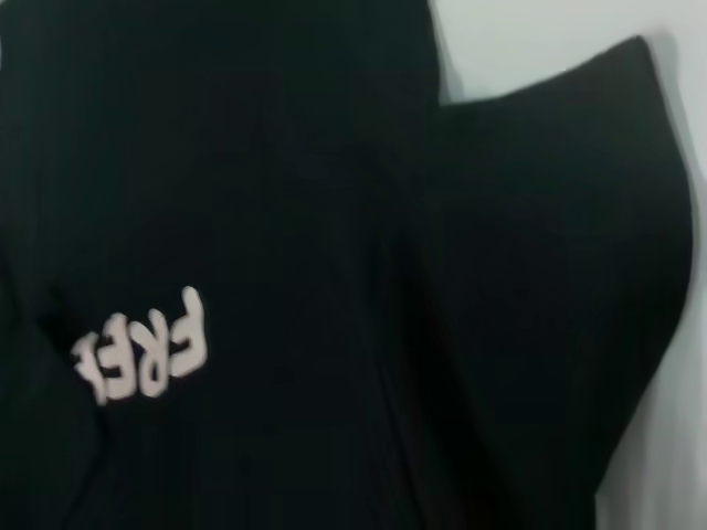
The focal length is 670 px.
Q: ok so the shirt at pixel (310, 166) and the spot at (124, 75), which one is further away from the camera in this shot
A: the spot at (124, 75)
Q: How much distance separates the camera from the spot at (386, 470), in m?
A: 0.27m
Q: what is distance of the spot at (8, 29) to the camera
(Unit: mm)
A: 721mm
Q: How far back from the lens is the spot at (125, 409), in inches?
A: 17in
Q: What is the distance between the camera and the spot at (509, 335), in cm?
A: 25cm
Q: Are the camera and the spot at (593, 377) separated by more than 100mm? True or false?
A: true
